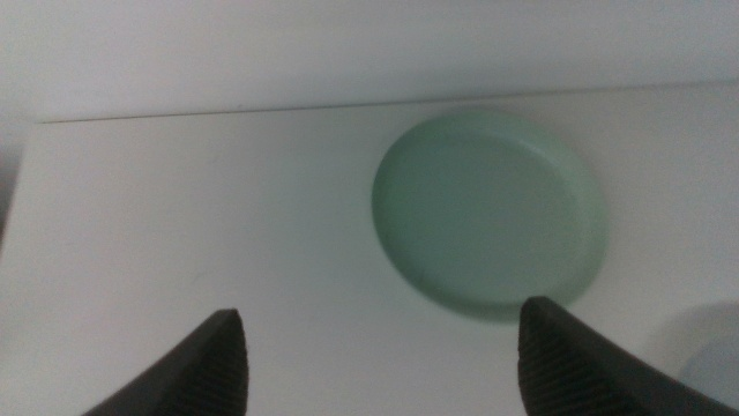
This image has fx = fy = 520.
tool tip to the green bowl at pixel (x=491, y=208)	33.4 centimetres
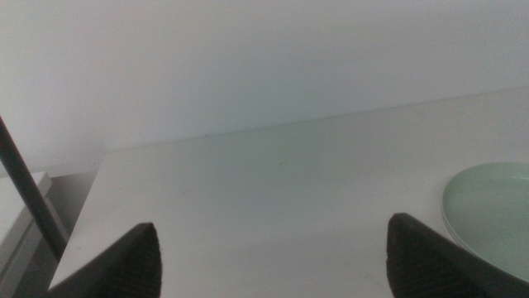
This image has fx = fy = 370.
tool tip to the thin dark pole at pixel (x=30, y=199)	38.5 centimetres
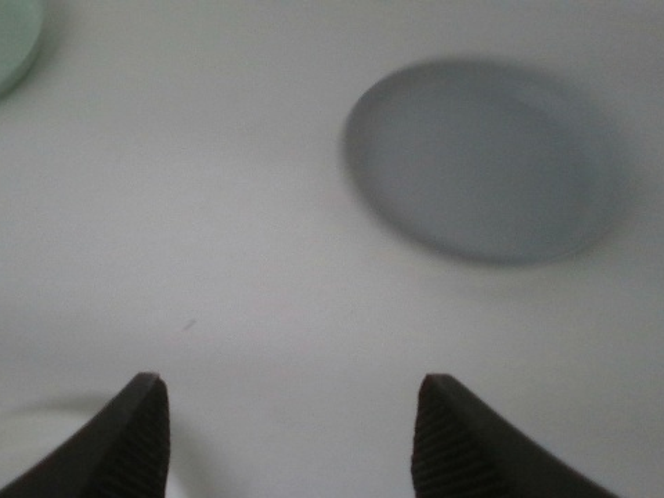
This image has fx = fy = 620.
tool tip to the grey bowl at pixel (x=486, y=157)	36.9 centimetres
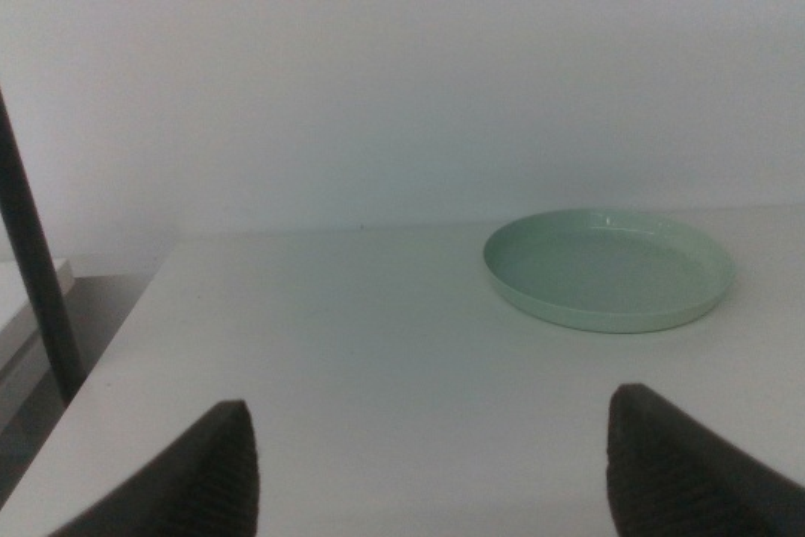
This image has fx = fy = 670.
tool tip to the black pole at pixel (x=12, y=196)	35.1 centimetres
